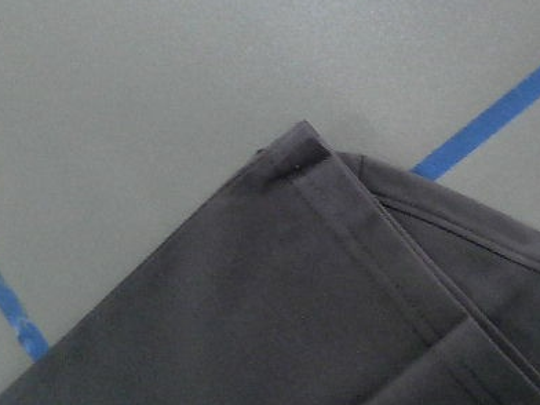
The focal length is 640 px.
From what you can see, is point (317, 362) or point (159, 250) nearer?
point (317, 362)

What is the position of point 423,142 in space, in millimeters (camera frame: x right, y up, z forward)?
(63, 25, 258)

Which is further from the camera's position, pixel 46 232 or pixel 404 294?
pixel 46 232

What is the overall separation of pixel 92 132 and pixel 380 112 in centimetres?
13.1

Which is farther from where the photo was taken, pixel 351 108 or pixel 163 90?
pixel 163 90

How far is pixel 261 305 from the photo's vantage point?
26.7cm

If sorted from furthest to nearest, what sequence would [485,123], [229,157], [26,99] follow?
[26,99] → [229,157] → [485,123]

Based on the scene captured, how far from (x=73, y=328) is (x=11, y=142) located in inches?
3.63

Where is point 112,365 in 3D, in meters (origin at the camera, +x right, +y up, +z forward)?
(-0.068, -0.070, 0.282)

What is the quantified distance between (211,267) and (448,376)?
0.106 m

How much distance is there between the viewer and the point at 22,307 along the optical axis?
297 millimetres

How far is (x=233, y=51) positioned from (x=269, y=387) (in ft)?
0.476

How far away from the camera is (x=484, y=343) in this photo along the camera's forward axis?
0.802 ft

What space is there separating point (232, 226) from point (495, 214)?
10.8cm

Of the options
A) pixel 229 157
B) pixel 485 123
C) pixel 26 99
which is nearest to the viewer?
pixel 485 123

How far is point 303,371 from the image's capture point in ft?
0.858

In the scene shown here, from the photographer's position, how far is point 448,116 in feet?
0.841

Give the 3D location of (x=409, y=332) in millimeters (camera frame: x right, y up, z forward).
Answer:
(56, -52, 252)

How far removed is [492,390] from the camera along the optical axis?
243 millimetres

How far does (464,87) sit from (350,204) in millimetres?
67

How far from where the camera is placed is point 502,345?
0.243m

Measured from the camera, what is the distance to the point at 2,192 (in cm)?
30.5

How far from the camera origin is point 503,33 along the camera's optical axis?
0.254 metres
